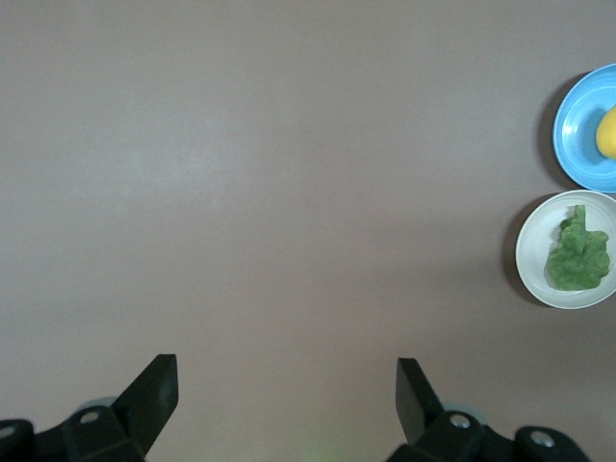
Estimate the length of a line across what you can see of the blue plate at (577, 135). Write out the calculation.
Physical span ≈ 16.9 cm
Opposite edges: (584, 77), (584, 187)
Apparent span = 187 - 77 = 110 px
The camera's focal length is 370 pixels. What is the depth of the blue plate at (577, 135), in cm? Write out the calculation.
Depth = focal length * physical span / apparent span = 370 * 16.9 / 110 = 56.8 cm
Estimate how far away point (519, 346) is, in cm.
65.4
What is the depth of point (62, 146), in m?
0.606
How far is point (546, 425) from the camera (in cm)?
67.4
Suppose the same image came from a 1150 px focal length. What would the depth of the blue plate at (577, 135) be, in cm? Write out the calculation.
Depth = focal length * physical span / apparent span = 1150 * 16.9 / 110 = 176.7 cm
